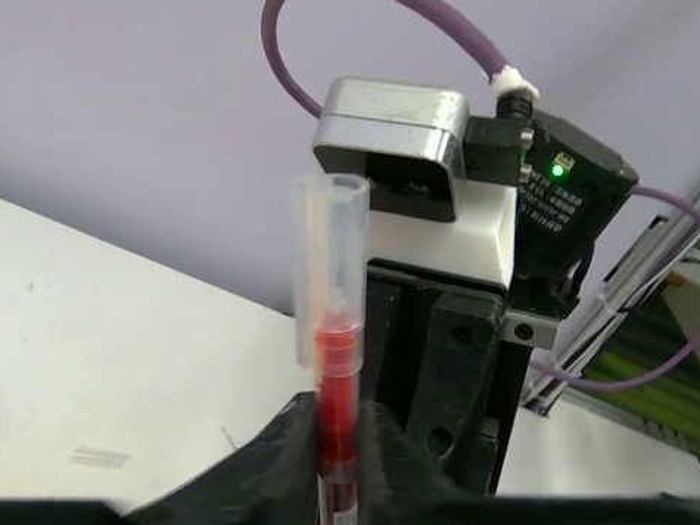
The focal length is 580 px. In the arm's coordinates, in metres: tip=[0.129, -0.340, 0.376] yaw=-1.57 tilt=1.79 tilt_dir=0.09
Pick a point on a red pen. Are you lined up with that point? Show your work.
Red pen: at (333, 202)
Spot straight below the gripper: below the image
Gap right in the image: about -0.022 m
Gap up in the image: about -0.011 m, after correcting for the viewing angle (in raw pixels, the point is above the landing spot)
Image right, in the arm's axes = (cos(yaw), sin(yaw)) = (cos(-1.57), sin(-1.57)) = (0.001, -1.000)
Image up, in the arm's axes = (-sin(yaw), cos(yaw)) = (1.000, 0.001)
Move = gap right * image right + gap up * image up = -0.022 * (0.001, -1.000) + (-0.011) * (1.000, 0.001) = (-0.011, 0.022) m
Goal = tip + move = (0.129, -0.340) + (-0.011, 0.022) = (0.118, -0.318) m
Length of the move = sqrt((-0.011)^2 + 0.022^2) = 0.025 m
Lined up (within 0.02 m)? 0.025 >= 0.02, so no
